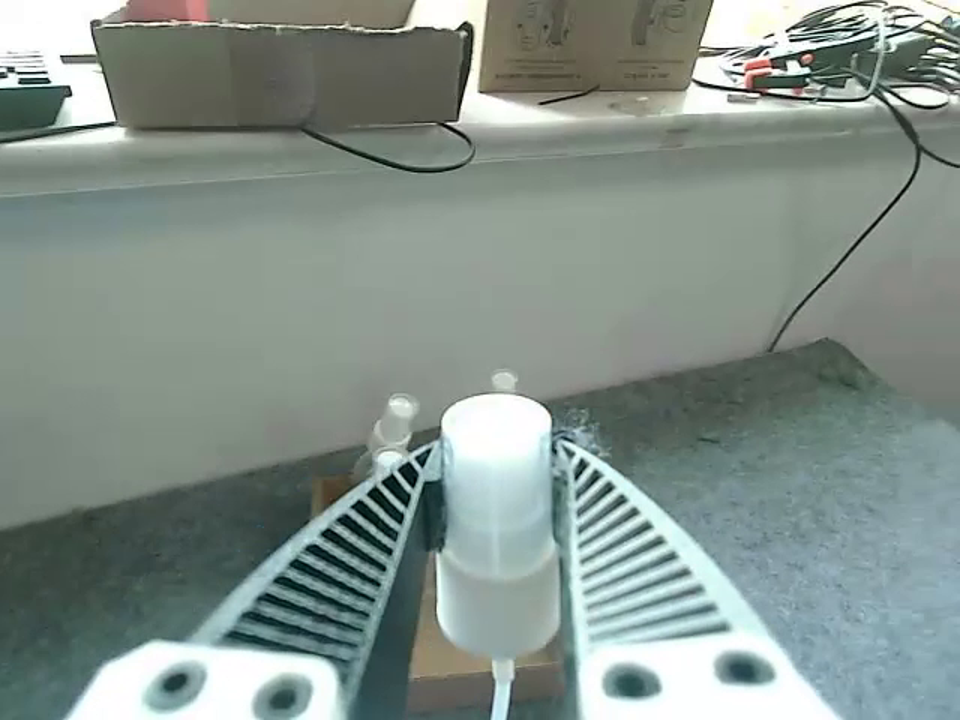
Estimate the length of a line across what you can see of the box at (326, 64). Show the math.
Real size ≈ 17.8 cm
Opposite edges: (101, 64), (468, 64)
Apparent size = 468 - 101 = 367 px
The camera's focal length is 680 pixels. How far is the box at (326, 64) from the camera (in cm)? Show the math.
Depth = focal length × real size / apparent size = 680 × 17.8 / 367 = 33.0 cm
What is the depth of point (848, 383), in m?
0.695
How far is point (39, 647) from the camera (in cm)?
40.4
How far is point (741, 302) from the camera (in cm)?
67.4
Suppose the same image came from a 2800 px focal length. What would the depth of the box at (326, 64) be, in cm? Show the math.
Depth = focal length × real size / apparent size = 2800 × 17.8 / 367 = 135.8 cm
